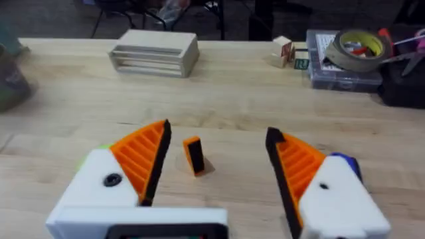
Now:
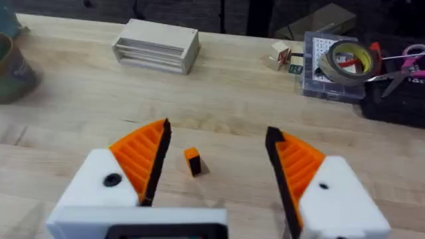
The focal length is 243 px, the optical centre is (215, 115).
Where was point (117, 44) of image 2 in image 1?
[113, 50]
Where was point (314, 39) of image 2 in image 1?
[317, 35]
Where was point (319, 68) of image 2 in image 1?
[327, 58]
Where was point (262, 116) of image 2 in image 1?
[270, 111]
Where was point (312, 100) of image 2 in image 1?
[323, 92]
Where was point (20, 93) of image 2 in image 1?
[12, 103]
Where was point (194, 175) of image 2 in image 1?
[196, 174]
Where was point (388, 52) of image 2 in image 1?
[398, 38]
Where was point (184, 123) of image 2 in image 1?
[184, 123]
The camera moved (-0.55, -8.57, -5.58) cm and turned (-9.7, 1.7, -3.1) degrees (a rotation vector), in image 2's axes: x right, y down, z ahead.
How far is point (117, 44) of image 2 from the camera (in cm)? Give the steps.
In image 1: (113, 50)
Lens distortion: small
With the camera's turn undone = (113, 50) rotated by (9.7, -1.7, 3.1) degrees = (102, -4)
Disparity in y = -4 - 44 = -48 px
Pixels from centre = -4 - 115 = -119 px
Depth = (focal length * move down - pixels from centre * move ahead) / disparity = (243 * (-8.57) - (-119) * (-5.58)) / (-48) = (-2082.51 - 664.02) / (-48) = -2746.53 / (-48) = 57.2 cm
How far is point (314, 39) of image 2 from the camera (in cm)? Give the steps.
In image 1: (317, 35)
Lens distortion: small
With the camera's turn undone = (317, 35) rotated by (9.7, -1.7, 3.1) degrees = (321, -6)
Disparity in y = -6 - 39 = -45 px
Pixels from centre = -6 - 115 = -121 px
Depth = (focal length * move down - pixels from centre * move ahead) / disparity = (243 * (-8.57) - (-121) * (-5.58)) / (-45) = (-2082.51 - 675.18) / (-45) = -2757.69 / (-45) = 61.3 cm
